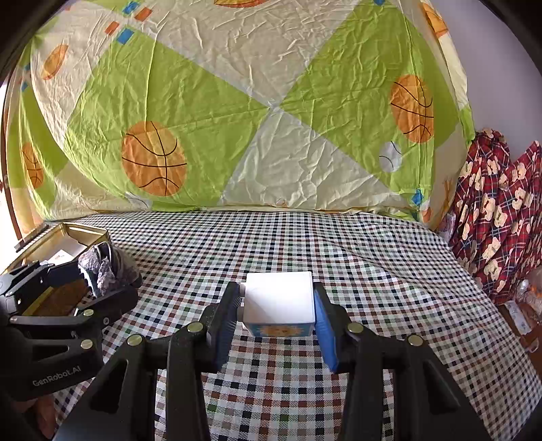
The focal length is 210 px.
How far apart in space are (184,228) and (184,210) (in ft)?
0.26

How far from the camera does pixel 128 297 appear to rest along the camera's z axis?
0.12 meters

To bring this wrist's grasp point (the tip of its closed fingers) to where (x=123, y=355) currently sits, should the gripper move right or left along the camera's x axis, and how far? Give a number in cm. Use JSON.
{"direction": "left", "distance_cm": 5.6}

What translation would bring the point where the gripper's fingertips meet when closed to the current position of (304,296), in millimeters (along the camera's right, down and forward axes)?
(15, -3, -23)

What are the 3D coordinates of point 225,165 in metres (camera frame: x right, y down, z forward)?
(-0.088, -0.125, 0.362)

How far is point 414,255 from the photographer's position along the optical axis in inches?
11.61

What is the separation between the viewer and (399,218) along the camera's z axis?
15.87 inches

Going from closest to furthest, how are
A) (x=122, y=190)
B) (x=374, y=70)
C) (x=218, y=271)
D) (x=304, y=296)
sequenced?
(x=304, y=296) → (x=218, y=271) → (x=374, y=70) → (x=122, y=190)

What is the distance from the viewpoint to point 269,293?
10.9 cm

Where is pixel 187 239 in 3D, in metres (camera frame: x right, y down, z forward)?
(-0.144, 0.010, 0.328)

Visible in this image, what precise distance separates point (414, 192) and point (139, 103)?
2.002 feet

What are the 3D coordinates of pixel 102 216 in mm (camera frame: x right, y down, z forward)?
(-444, -45, 403)

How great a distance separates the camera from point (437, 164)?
1.217ft

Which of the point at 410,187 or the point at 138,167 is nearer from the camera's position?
the point at 138,167

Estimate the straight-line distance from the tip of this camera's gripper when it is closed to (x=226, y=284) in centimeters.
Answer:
12.4

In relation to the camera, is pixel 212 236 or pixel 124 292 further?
pixel 212 236

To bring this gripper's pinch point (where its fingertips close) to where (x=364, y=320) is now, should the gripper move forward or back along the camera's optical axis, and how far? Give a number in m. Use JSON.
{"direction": "forward", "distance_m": 0.062}

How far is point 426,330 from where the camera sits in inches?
6.51

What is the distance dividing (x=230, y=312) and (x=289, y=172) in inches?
12.83

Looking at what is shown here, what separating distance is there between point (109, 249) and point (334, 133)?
0.38 metres

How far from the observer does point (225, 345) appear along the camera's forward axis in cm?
7.7

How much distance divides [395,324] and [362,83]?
40.4 cm

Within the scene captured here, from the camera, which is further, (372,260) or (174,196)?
(174,196)

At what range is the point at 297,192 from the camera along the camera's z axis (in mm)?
398

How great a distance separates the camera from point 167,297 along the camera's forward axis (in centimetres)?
21.2

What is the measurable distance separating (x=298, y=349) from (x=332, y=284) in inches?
4.03

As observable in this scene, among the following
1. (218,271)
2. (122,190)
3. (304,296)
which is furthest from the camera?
(122,190)
